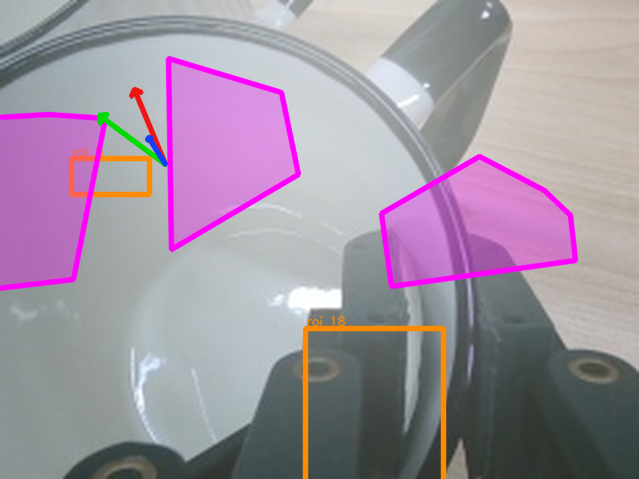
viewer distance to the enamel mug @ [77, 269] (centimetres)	11.3
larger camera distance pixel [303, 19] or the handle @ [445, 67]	pixel [303, 19]
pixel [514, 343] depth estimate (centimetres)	7.1
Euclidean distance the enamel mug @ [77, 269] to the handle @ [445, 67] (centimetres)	7.8
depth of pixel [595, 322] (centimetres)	15.5
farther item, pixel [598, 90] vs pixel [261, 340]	pixel [598, 90]
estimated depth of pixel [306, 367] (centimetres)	7.1
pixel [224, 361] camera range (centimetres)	13.2
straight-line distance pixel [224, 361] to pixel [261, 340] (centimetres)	1.0
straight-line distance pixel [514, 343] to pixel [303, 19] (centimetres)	18.1
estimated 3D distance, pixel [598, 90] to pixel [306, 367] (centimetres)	15.8
